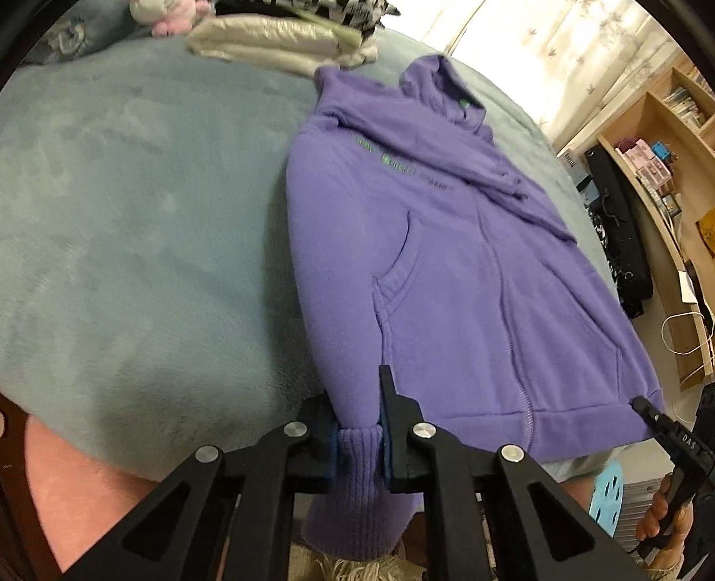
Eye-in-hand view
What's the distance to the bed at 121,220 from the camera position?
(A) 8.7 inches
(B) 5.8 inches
(B) 5.8 inches
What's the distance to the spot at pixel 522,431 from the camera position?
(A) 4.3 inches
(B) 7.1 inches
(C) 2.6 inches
(B) 7.1 inches
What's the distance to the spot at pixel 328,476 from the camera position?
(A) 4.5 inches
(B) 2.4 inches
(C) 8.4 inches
(B) 2.4 inches
